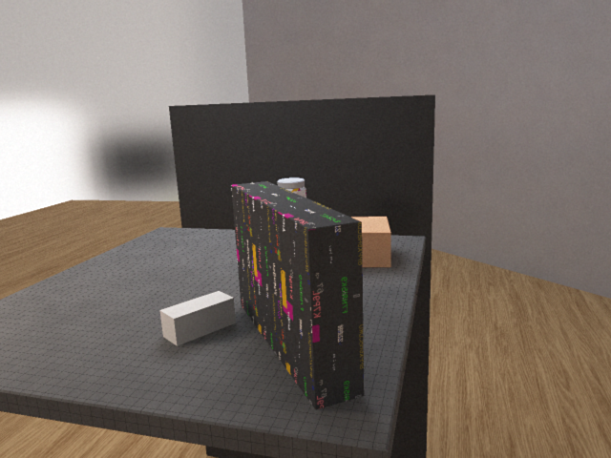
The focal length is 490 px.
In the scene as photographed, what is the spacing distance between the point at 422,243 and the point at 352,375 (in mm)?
591

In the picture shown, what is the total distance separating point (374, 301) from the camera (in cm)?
75.9

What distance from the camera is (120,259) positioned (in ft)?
3.389

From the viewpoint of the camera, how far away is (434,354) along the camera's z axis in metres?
2.190

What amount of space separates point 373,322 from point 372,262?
23.6cm

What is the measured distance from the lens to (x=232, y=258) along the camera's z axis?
100.7 cm

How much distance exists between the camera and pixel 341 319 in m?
0.486

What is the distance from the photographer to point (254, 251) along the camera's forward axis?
0.644 meters

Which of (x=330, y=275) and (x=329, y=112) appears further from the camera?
(x=329, y=112)

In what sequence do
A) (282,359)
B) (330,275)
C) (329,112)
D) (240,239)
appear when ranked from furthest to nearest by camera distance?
1. (329,112)
2. (240,239)
3. (282,359)
4. (330,275)

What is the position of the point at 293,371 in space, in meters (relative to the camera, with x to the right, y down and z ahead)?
(-0.014, 0.161, 0.552)

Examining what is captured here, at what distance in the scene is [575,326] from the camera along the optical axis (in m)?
2.390

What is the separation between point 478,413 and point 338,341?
151.8 centimetres

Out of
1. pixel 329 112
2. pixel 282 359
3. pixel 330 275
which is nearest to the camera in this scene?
pixel 330 275

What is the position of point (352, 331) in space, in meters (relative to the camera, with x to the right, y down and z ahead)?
(0.048, 0.104, 0.495)

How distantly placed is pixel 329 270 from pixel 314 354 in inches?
3.42

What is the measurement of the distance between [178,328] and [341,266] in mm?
281

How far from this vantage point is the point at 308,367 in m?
0.501

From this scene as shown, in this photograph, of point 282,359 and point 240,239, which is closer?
point 282,359

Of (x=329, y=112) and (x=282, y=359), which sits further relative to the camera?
(x=329, y=112)

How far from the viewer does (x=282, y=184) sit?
3.404 feet

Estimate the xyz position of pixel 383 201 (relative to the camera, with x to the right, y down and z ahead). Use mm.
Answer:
(197, -69, 1240)

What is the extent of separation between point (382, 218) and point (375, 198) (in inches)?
10.09
